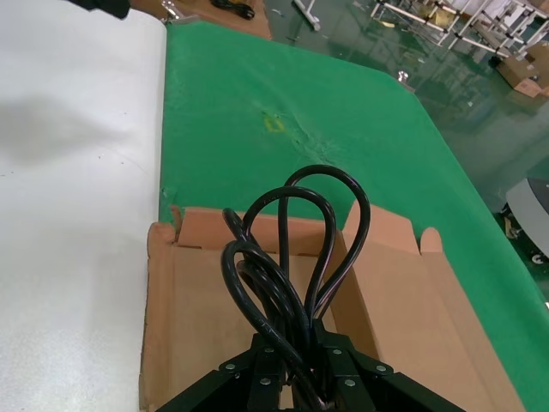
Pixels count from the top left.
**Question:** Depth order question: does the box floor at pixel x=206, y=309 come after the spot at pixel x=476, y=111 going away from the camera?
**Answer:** Nope

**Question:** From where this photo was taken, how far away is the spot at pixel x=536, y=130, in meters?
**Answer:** 3.493 meters

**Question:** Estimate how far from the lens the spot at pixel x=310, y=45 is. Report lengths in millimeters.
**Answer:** 2918 millimeters

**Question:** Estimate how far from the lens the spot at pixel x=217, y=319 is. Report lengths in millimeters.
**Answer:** 326 millimeters

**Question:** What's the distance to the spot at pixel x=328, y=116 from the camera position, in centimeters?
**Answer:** 62.7 centimeters

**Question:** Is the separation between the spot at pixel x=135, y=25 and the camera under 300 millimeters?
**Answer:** Nope

